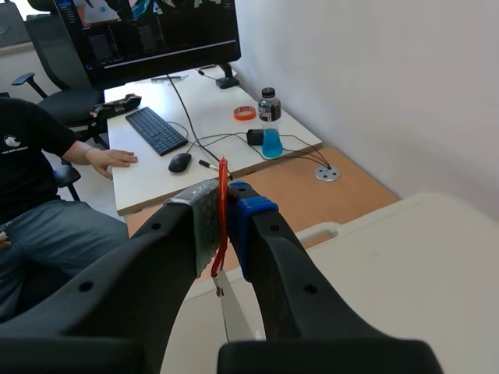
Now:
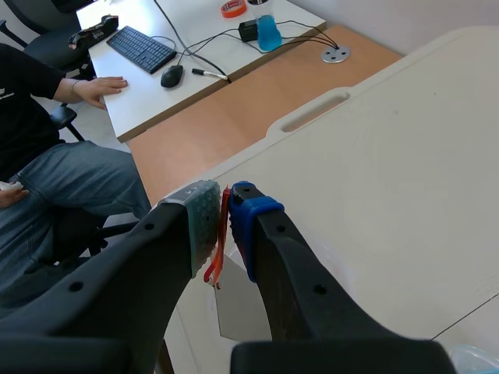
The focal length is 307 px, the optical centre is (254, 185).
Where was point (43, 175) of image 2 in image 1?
[30, 229]
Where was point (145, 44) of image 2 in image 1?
[160, 128]
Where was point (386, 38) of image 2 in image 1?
[371, 169]
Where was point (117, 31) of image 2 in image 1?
[137, 109]
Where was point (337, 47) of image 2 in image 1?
[330, 168]
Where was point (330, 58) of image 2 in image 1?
[323, 176]
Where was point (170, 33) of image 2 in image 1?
[185, 123]
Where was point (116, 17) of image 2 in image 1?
[139, 98]
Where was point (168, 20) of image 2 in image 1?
[185, 110]
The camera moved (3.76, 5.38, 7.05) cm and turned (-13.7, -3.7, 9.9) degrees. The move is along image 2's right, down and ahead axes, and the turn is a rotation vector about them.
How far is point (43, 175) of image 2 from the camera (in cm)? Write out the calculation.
Match in image 1: (30, 229)
Lens distortion: small
Corrected for the turn = (30, 229) rotated by (13.7, 3.7, -9.9) degrees = (67, 189)
Parallax in x = 67 - 43 = 24 px
Pixels from centre = 67 - 254 = -187 px
Depth = (focal length × move right - pixels from centre × move ahead) / parallax = (307 × 3.76 - (-187) × 7.05) / 24 = (1154.32 - (-1318.35)) / 24 = 2472.67 / 24 = 103.0 cm
